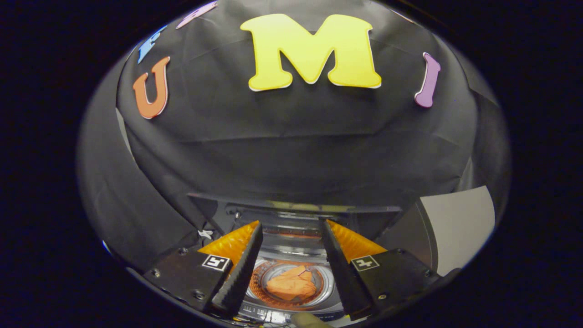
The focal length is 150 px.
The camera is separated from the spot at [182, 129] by 42.6cm.
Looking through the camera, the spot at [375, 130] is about 43.6cm away.
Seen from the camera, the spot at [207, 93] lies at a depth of 34.7cm.
